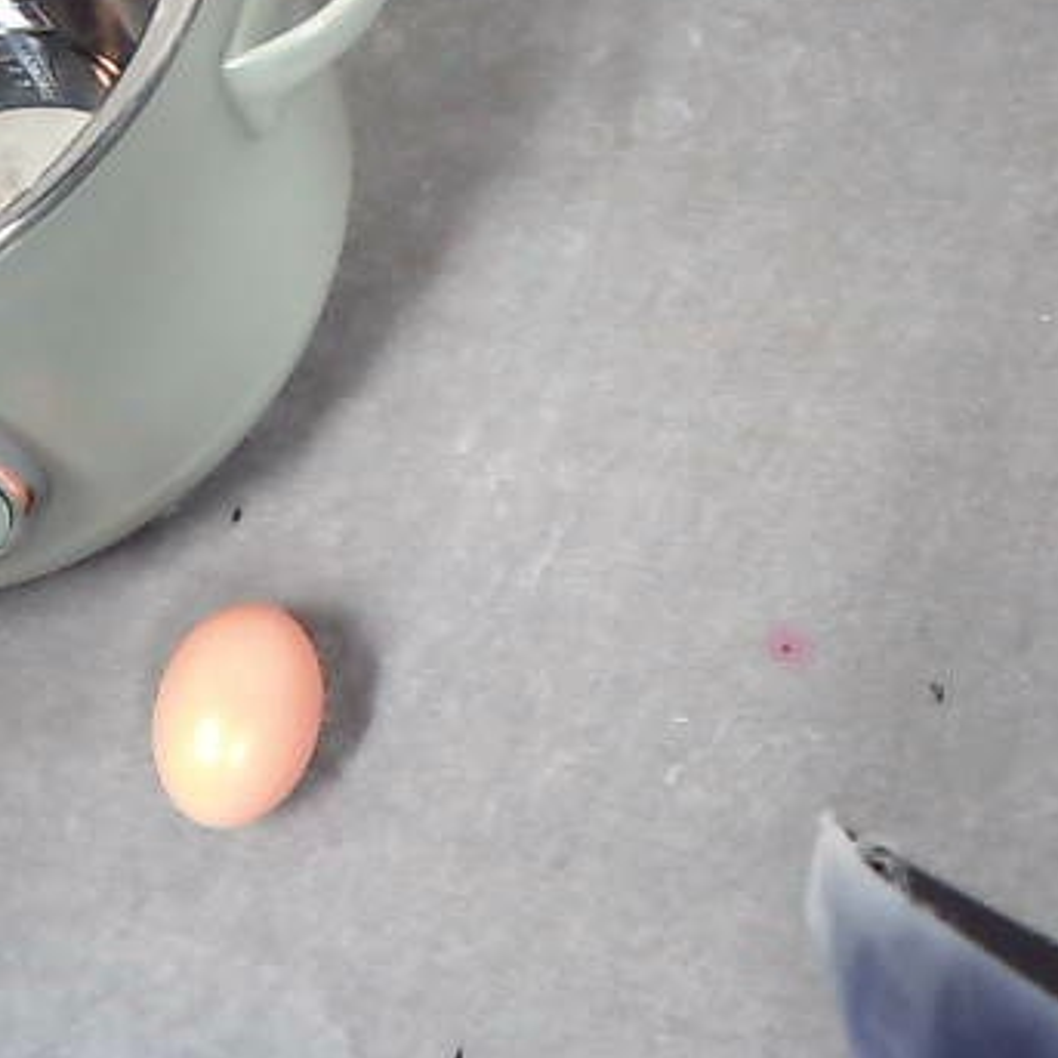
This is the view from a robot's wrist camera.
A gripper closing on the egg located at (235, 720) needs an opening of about 4 cm.
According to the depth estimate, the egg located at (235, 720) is 34 cm from the camera.
